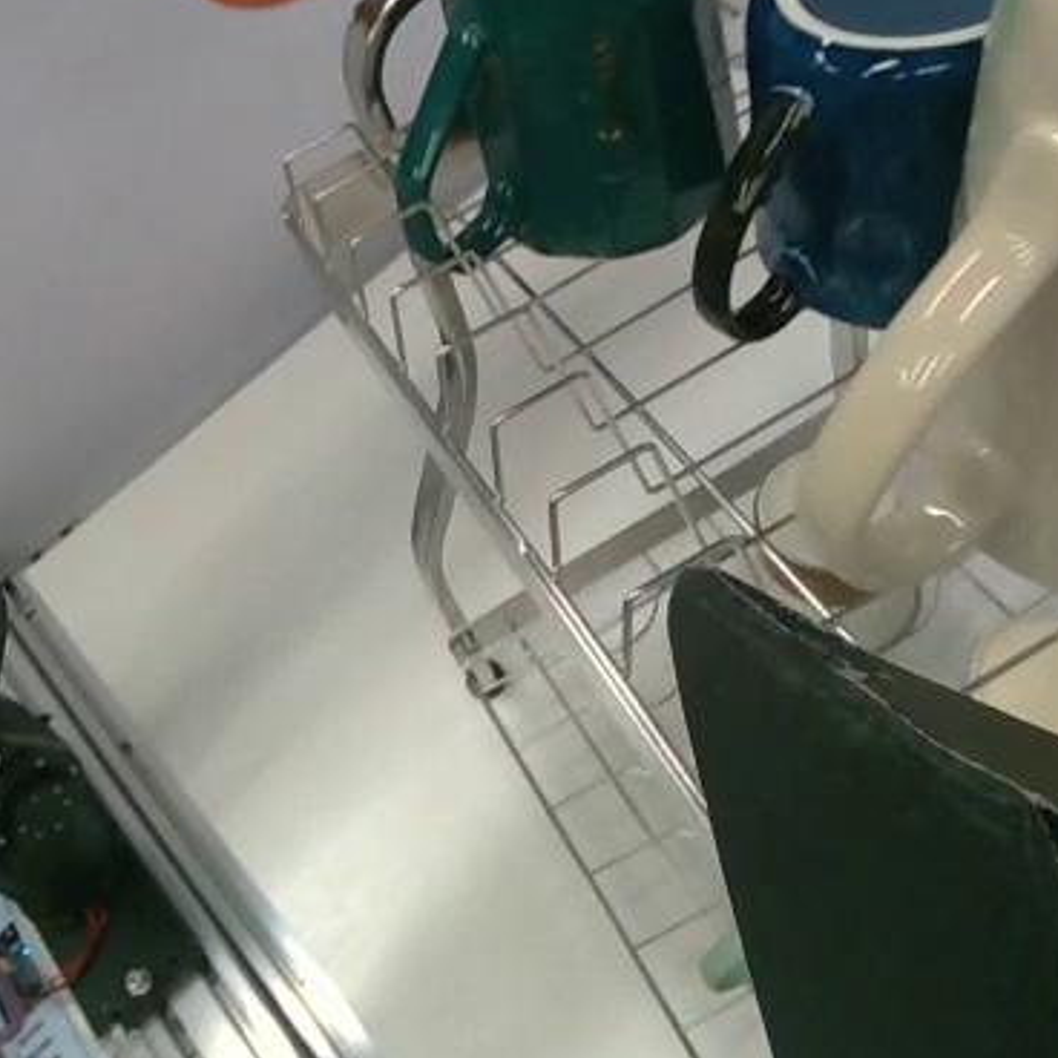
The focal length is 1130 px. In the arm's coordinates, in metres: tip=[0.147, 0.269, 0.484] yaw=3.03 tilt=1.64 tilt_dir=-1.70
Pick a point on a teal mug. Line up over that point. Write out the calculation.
Teal mug: at (582, 53)
Going straight down, the gripper lands: below the picture
Error right in the picture ≈ 0.053 m
Error up in the picture ≈ 0.199 m
Picture right, in the arm's axes = (cos(yaw), sin(yaw)) = (cos(3.03), sin(3.03)) = (-0.994, 0.111)
Picture up, in the arm's axes = (-sin(yaw), cos(yaw)) = (-0.111, -0.994)
Move = error right × picture right + error up × picture up = 0.053 × (-0.994, 0.111) + 0.199 × (-0.111, -0.994) = (-0.075, -0.192) m
Target = tip + move = (0.147, 0.269) + (-0.075, -0.192) = (0.072, 0.077) m
Distance to move = √((-0.075)² + (-0.192)²) = 0.206 m
Lined up before moving (within 0.02 m)? 0.206 ≥ 0.02, so no
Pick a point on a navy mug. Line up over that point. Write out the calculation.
Navy mug: at (869, 10)
Going straight down, the gripper lands: below the picture
Error right in the picture ≈ 0.119 m
Error up in the picture ≈ 0.168 m
Picture right, in the arm's axes = (cos(yaw), sin(yaw)) = (cos(3.03), sin(3.03)) = (-0.994, 0.111)
Picture up, in the arm's axes = (-sin(yaw), cos(yaw)) = (-0.111, -0.994)
Move = error right × picture right + error up × picture up = 0.119 × (-0.994, 0.111) + 0.168 × (-0.111, -0.994) = (-0.137, -0.154) m
Target = tip + move = (0.147, 0.269) + (-0.137, -0.154) = (0.010, 0.115) m
Distance to move = √((-0.137)² + (-0.154)²) = 0.206 m
Lined up before moving (within 0.02 m)? 0.206 ≥ 0.02, so no
